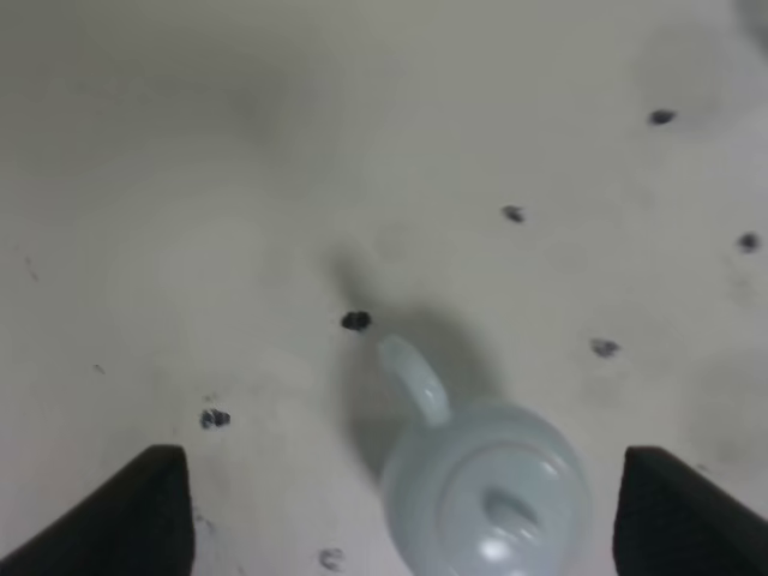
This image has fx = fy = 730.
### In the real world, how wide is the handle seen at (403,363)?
15 millimeters

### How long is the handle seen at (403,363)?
46 millimeters

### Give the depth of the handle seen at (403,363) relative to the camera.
319 millimeters

